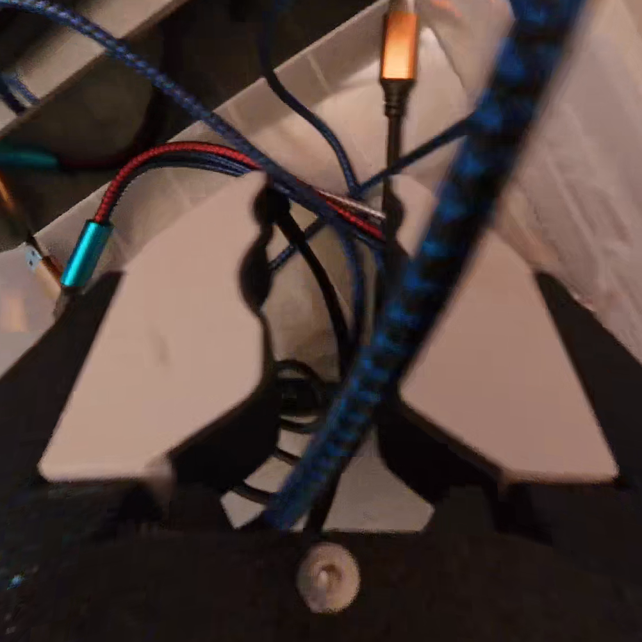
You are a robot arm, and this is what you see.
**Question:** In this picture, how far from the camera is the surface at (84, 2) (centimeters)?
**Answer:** 17.6 cm

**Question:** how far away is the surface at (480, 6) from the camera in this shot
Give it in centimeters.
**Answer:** 12.4 cm

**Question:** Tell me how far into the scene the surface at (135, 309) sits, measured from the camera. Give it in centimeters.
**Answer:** 8.7 cm

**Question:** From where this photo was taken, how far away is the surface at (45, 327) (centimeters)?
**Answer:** 8.4 cm

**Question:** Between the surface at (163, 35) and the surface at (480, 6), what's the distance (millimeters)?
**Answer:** 84 mm

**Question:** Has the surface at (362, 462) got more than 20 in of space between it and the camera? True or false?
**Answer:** False

